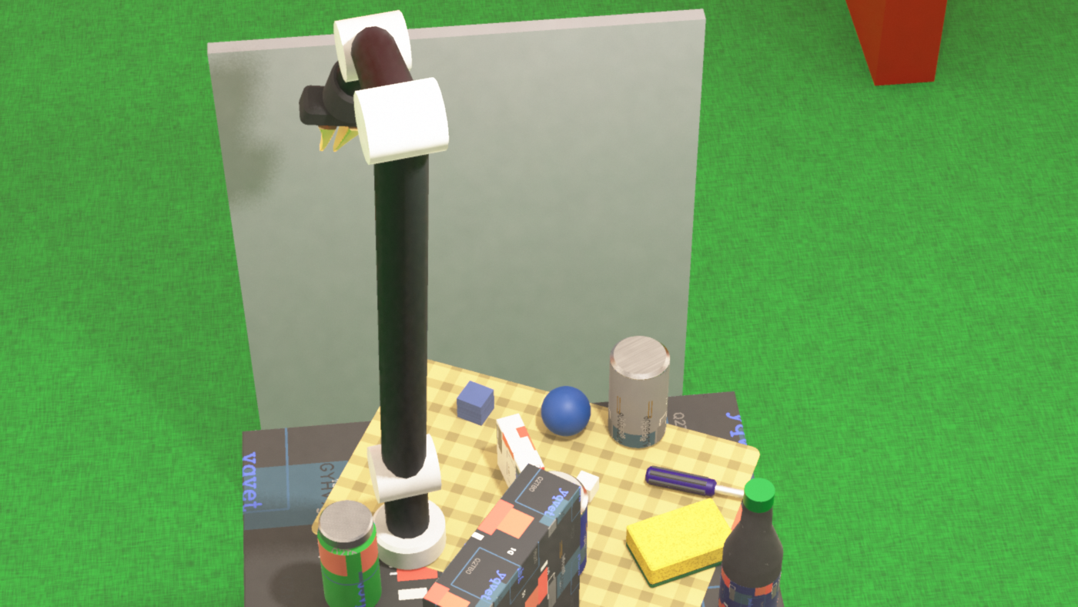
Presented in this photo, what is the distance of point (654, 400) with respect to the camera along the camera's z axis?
7.796 feet

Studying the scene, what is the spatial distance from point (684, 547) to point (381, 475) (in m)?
0.334

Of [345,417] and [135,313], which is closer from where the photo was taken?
[345,417]

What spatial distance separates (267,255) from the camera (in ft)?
9.023

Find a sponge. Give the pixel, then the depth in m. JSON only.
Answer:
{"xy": [678, 542], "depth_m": 2.295}

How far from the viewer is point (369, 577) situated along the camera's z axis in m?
2.233

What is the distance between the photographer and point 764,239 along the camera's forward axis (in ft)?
11.650

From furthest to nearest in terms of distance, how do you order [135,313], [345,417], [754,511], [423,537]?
[135,313]
[345,417]
[423,537]
[754,511]

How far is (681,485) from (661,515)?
0.214ft

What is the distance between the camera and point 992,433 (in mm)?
3248

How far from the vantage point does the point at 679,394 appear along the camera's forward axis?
3.020 m

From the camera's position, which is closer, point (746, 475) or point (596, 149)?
point (746, 475)

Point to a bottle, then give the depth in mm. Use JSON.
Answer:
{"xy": [752, 552], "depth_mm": 2123}

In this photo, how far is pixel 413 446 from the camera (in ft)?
7.135

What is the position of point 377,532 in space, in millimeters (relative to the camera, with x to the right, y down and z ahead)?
(-172, 244, 2304)

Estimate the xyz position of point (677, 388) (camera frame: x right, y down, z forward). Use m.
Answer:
(0.194, 0.119, 3.011)

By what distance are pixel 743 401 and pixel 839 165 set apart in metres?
0.580

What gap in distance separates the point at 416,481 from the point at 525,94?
589 millimetres

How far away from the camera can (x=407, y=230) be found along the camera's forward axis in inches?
73.55
